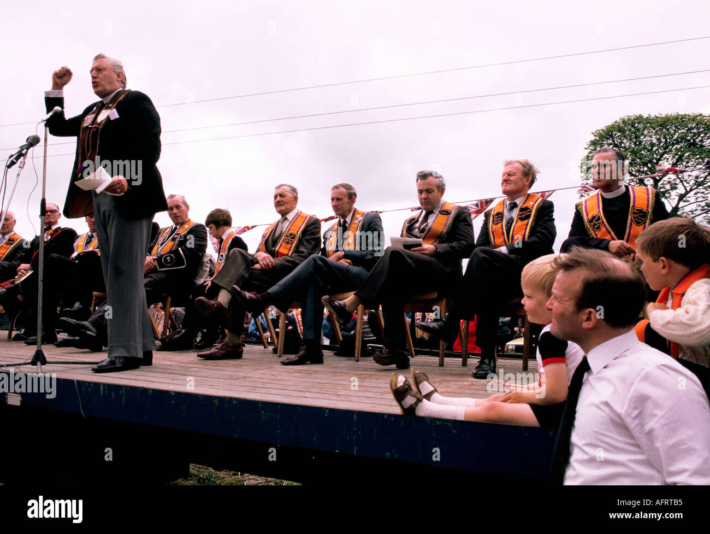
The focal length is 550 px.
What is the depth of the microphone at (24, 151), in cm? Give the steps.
Edges: (5, 167), (38, 135)
True span parallel to the image plane ≈ 26.6 cm
Span in pixels = √((38 − 5)² + (167 − 135)²) = 46 px
Depth = focal length × true span / span in pixels = 550 × 26.6 / 46 = 318.0 cm
